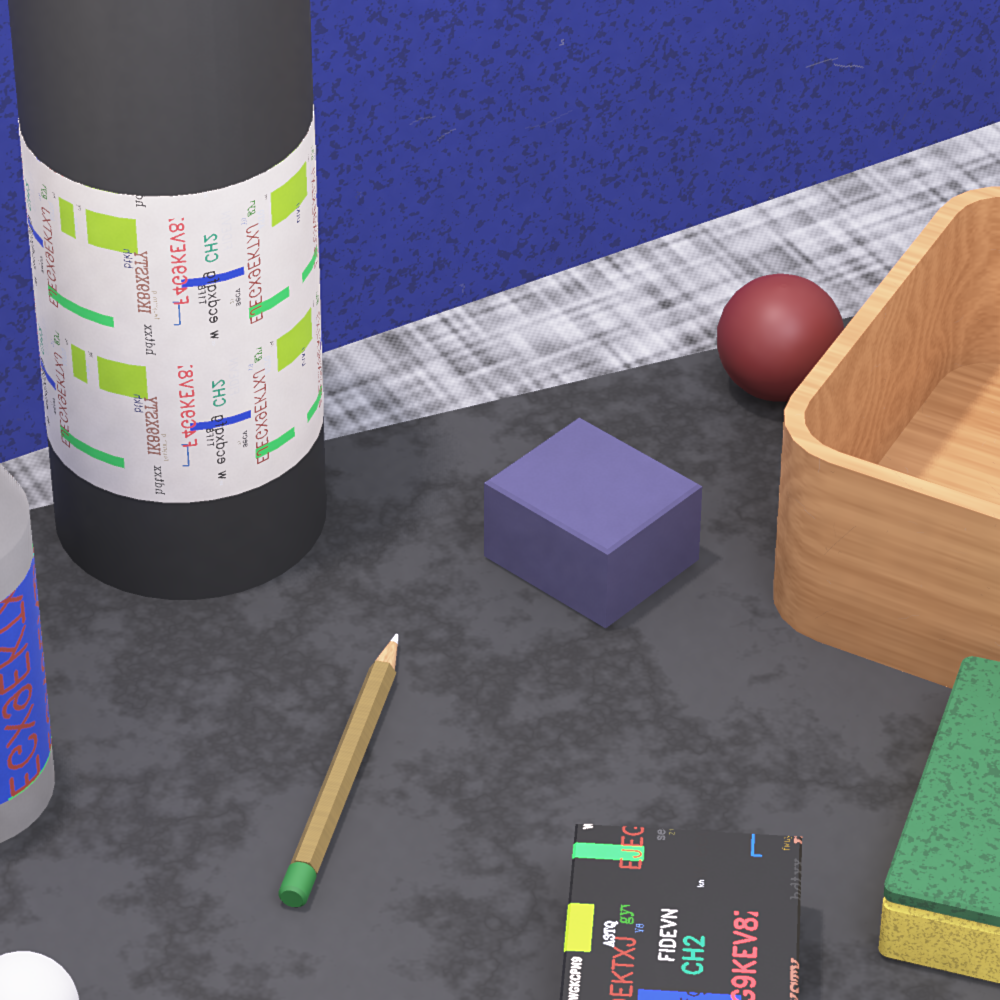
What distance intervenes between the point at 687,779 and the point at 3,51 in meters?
0.57

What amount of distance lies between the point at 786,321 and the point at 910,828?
0.752 ft

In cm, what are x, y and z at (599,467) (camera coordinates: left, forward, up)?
(-3.1, 122.7, 1.0)

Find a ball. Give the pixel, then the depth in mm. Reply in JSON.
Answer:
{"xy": [776, 334], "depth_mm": 1276}

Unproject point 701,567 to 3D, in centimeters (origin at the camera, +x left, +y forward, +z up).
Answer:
(-6.4, 123.9, -2.2)

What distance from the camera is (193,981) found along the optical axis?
1099mm

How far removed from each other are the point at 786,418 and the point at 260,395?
16.0 centimetres

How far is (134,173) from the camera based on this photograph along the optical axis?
1.12 m

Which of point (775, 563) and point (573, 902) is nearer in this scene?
point (573, 902)

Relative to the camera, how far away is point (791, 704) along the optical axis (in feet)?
3.90

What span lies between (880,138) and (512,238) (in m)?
0.21

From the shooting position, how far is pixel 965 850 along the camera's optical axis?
1.10 meters

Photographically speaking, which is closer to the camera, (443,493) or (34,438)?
(443,493)

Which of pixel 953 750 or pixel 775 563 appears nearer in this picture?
pixel 953 750

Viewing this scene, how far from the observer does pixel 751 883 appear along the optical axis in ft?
3.58

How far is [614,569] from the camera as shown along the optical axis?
120.3 centimetres

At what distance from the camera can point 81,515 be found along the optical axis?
1.22m

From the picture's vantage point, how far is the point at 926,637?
118.8 centimetres

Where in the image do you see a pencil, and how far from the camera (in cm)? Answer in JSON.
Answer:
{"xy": [339, 779], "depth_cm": 115.1}
